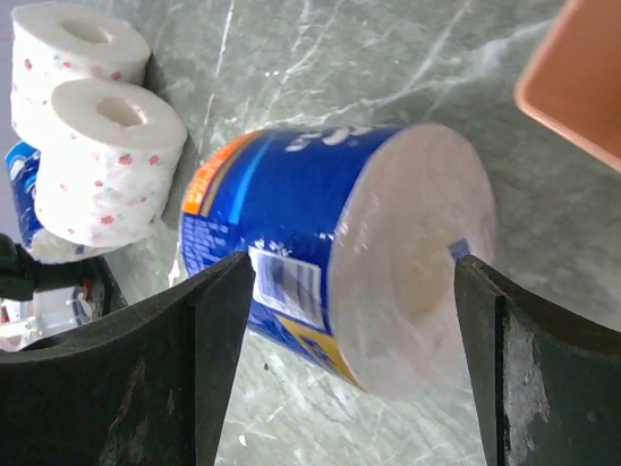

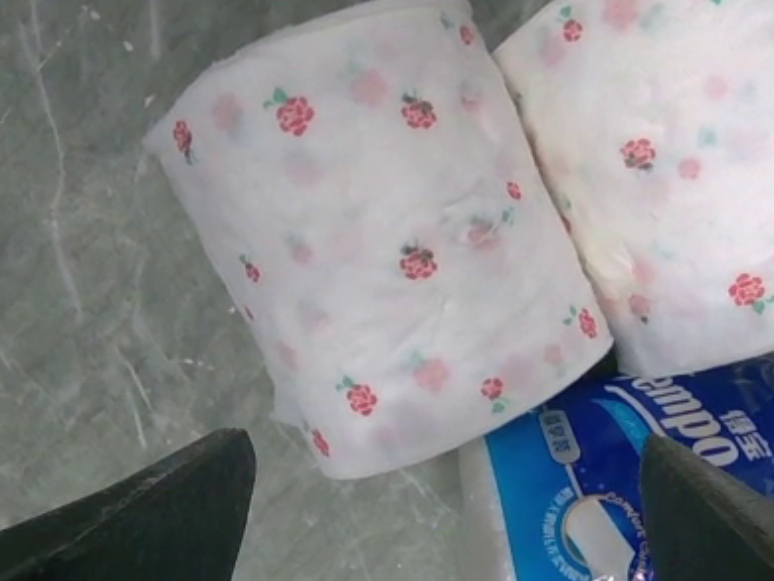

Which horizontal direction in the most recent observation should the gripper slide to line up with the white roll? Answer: Right
